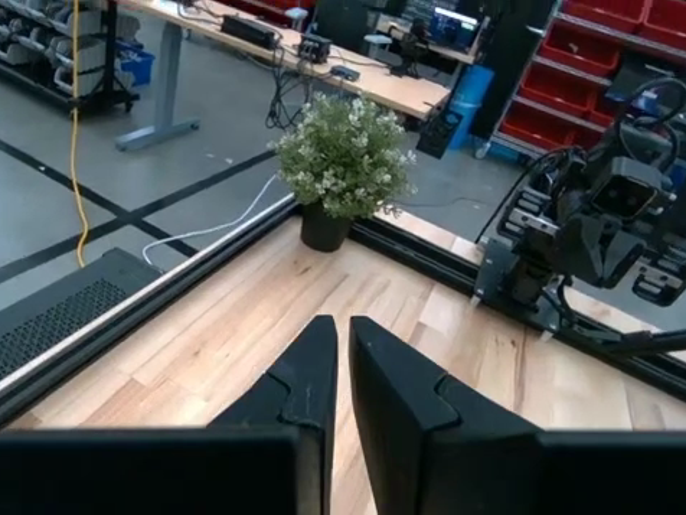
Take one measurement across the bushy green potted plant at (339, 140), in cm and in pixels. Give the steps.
Physical span: about 17.1 cm
Opposite edges: (325, 96), (364, 216)
Span in the image = sqrt((364 - 325)^2 + (216 - 96)^2) = 126 px
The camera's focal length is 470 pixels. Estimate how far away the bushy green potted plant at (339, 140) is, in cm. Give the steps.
Distance = focal length * physical span / span in the image = 470 * 17.1 / 126 = 63.8 cm
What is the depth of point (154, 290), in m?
0.516
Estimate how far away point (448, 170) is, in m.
3.694
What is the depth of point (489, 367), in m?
0.580
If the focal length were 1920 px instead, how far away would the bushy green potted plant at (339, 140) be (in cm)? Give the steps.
Distance = focal length * physical span / span in the image = 1920 * 17.1 / 126 = 260.6 cm
